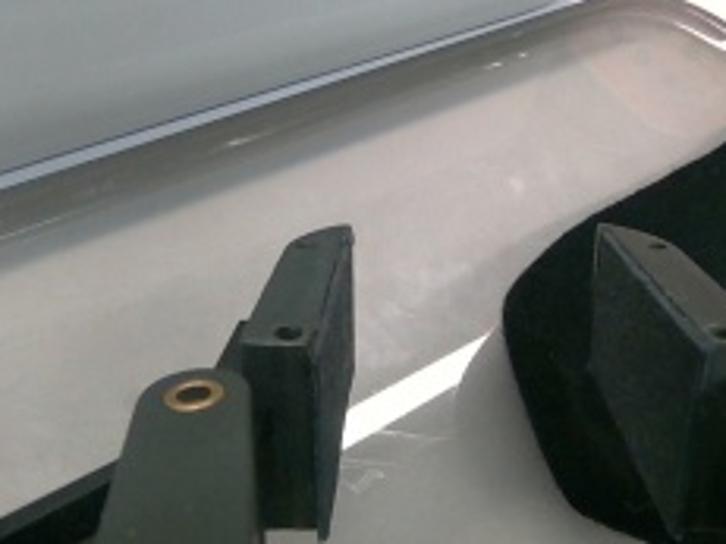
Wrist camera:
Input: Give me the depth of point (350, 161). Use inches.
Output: About 6.6 in.
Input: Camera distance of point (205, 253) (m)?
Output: Approximately 0.150 m.
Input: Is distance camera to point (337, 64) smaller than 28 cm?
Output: yes
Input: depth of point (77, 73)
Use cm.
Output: About 13.9 cm.
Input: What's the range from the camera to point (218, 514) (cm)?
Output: Approximately 5.4 cm.
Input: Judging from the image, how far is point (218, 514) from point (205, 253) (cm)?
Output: Around 10.1 cm.
